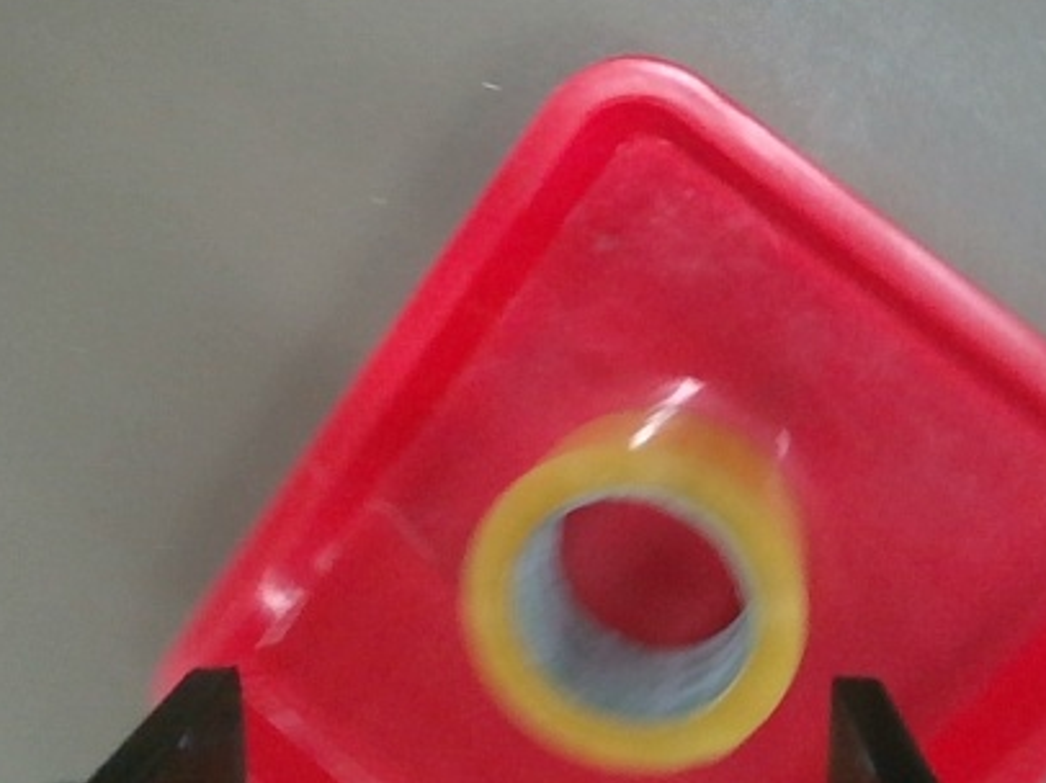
Query: Starting from the centre of the picture, which direction leads away from the red tray at <1021, 552>, left or right?
Result: left
Query: Pulling the red tray at <1021, 552> toward the side edge of the photo it's farthest from: right or left?
Result: left
